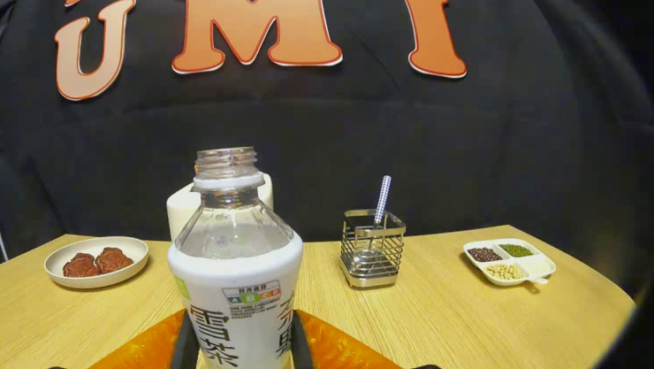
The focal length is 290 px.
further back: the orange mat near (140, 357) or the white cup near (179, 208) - the white cup
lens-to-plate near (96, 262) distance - 331mm
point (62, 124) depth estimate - 454mm
